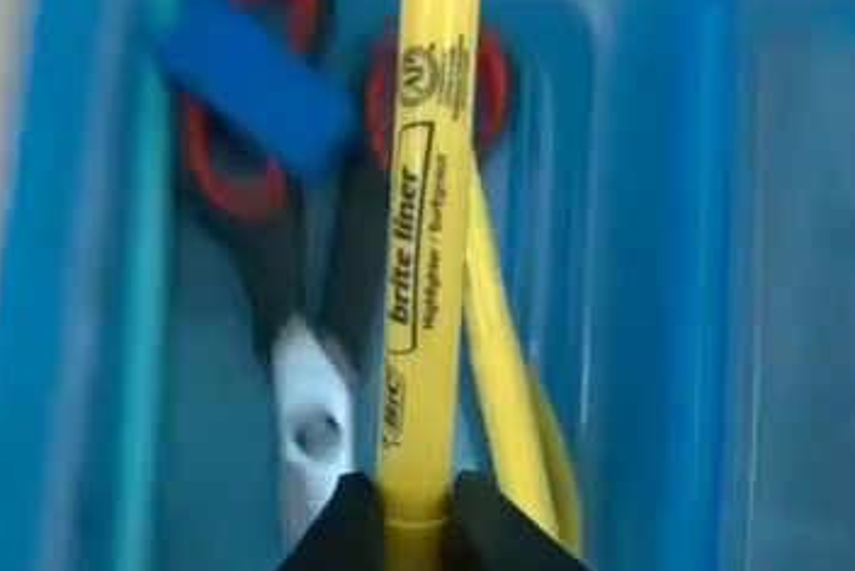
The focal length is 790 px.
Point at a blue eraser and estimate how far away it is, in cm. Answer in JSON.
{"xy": [227, 59], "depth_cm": 17.7}
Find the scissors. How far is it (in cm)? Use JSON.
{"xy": [244, 193], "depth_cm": 17.8}
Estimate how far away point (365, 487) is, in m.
0.100
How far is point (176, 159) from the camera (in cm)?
18.0
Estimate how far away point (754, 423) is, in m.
0.195
